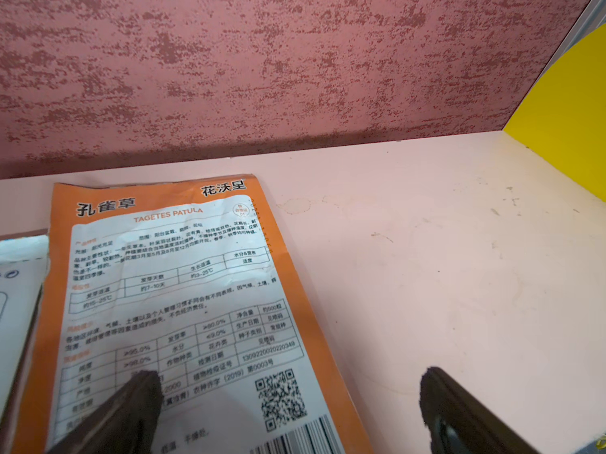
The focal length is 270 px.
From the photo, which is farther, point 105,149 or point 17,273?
point 105,149

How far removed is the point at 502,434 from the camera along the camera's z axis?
0.066 metres

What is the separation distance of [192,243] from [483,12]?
0.466 metres

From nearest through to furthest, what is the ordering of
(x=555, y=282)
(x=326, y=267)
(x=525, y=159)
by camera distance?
(x=326, y=267), (x=555, y=282), (x=525, y=159)

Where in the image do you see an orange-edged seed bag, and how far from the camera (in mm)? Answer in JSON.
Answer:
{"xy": [174, 281], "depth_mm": 121}

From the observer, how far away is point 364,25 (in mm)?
312

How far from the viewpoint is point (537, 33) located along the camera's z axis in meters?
0.446

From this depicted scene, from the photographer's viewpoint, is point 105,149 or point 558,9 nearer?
point 105,149

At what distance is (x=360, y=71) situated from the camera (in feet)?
1.155

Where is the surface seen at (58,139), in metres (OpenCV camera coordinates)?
(-0.244, -0.082, 0.258)

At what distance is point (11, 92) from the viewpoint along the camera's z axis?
22.0 centimetres

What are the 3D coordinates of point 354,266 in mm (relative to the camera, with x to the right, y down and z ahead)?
(27, 20, 148)

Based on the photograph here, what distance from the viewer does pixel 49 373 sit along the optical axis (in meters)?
0.092

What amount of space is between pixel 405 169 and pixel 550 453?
16.4 cm

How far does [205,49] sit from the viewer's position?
260 mm

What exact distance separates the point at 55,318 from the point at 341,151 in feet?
0.643

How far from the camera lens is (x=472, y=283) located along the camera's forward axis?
15.3 cm

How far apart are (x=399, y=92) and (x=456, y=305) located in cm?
34.9
